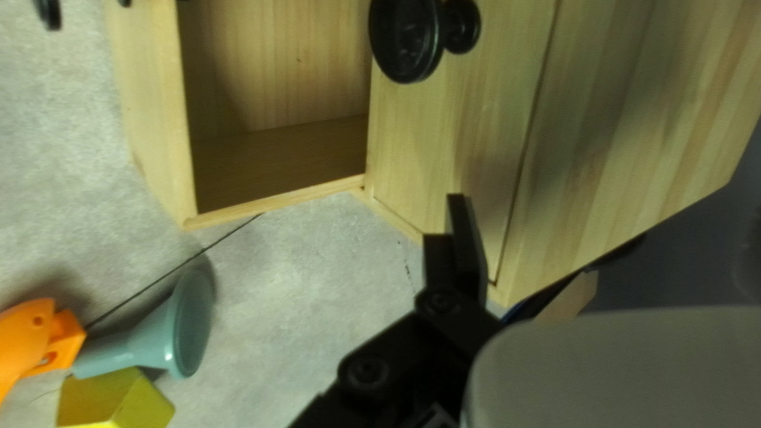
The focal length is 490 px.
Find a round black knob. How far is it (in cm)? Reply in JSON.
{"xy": [419, 25], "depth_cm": 14.3}
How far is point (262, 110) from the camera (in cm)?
23.9
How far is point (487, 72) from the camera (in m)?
0.15
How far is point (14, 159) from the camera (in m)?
0.20
